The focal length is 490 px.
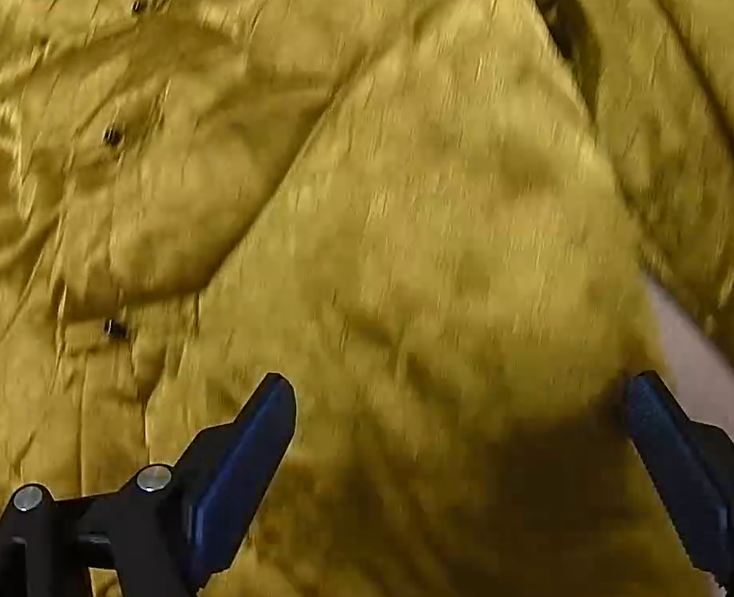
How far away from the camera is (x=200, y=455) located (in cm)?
9.6

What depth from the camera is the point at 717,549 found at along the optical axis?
0.063 metres

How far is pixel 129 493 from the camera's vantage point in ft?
0.274

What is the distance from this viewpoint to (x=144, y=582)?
6.2 cm

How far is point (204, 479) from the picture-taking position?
0.290 ft

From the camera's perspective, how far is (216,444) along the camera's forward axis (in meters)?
0.099

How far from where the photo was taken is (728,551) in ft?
0.196

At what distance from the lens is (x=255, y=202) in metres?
0.178
